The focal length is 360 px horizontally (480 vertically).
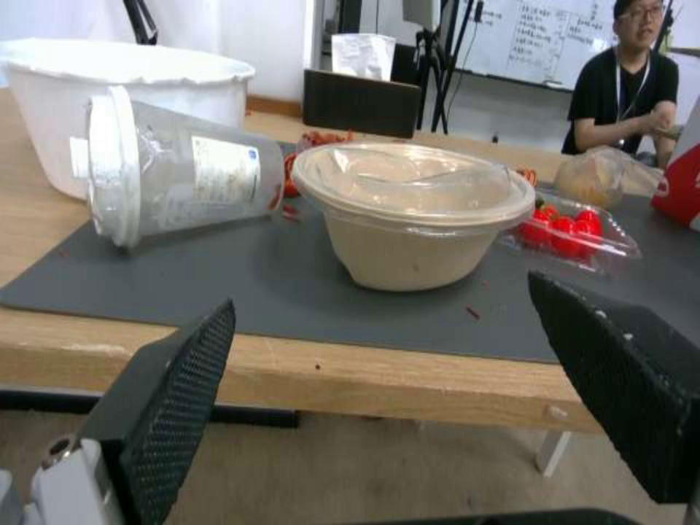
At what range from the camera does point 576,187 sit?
518 mm

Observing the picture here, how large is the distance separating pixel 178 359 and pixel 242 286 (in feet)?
0.622

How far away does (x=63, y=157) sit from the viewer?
1.029 ft

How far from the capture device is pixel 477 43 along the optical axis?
2.463 metres

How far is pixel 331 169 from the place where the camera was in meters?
0.275

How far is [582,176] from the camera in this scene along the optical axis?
1.690ft

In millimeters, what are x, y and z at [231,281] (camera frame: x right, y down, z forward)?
(-91, 9, 274)

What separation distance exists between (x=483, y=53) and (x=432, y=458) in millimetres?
2195

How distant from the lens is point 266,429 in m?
1.137

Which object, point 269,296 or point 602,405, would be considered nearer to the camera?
point 602,405

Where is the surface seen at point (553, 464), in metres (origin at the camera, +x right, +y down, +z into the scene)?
(0.656, 0.476, 1.127)

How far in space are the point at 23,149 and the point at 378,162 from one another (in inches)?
16.52

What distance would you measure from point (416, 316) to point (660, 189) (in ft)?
1.787

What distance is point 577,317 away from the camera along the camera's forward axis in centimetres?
9.5

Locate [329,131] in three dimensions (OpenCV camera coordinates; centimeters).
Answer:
(-3.7, -19.8, 69.4)

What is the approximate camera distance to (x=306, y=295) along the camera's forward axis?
272 mm

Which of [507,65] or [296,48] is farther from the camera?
[507,65]

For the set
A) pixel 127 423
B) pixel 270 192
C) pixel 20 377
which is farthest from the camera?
pixel 270 192

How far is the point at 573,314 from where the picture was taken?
0.317 feet

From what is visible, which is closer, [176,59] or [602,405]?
[602,405]

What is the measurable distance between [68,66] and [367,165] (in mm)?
344

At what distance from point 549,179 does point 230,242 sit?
0.566 metres

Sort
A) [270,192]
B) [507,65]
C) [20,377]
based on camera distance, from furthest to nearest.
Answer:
[507,65] → [270,192] → [20,377]
